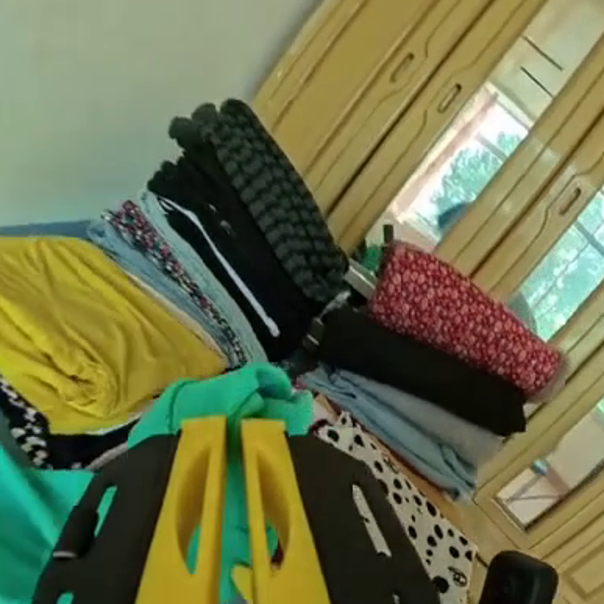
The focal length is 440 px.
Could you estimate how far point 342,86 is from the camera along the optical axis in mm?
1190

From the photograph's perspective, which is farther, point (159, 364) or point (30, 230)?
point (30, 230)

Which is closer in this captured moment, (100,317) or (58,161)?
(100,317)

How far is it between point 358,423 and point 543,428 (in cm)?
73.3

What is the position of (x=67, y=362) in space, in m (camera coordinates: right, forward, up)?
(-0.254, 0.433, -0.055)

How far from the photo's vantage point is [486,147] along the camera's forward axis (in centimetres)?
118.9

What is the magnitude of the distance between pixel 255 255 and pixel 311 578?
74.7 cm

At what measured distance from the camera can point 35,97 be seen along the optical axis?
67.8 centimetres

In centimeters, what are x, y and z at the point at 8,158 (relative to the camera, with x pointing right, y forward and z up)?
(-51.7, 69.9, 30.3)

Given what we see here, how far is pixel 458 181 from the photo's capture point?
4.006 feet

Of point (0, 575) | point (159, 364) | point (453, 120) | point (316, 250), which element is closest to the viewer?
point (0, 575)

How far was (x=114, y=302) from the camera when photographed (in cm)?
65.2

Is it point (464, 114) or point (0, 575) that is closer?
point (0, 575)

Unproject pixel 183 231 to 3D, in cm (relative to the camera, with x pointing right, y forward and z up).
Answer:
(-21.5, 81.3, 13.8)

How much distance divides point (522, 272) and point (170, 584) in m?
1.30

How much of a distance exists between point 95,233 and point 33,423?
18.21 inches

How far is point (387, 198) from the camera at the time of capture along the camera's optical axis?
1.20 metres

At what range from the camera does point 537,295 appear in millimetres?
1228

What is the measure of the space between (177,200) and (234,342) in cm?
29.1

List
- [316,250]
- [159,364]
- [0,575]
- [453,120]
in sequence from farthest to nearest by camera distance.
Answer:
[453,120] > [316,250] > [159,364] > [0,575]

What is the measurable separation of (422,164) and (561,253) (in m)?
0.47

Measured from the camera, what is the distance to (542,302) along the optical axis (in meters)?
1.23

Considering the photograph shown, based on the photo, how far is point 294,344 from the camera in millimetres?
838
